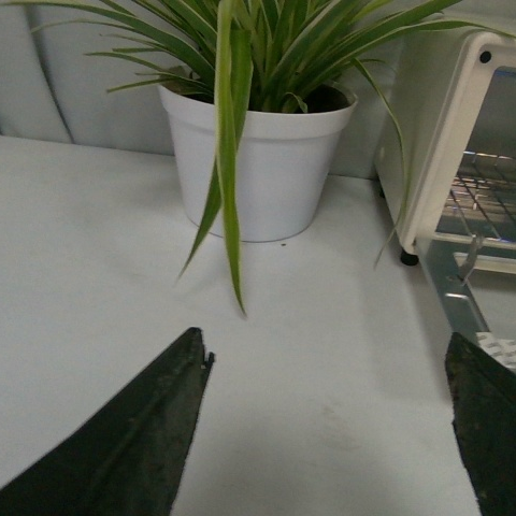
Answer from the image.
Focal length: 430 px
forward reach from the gripper tips to the spider plant @ x=260, y=43 - 30.8 cm
the spider plant @ x=260, y=43 lateral offset from jaws - left: 2.6 cm
sideways offset of the white pot @ x=256, y=161 from fingertips - left: 3.0 cm
jaw tips to the white pot @ x=256, y=161 forward along the approach axis - 26.5 cm
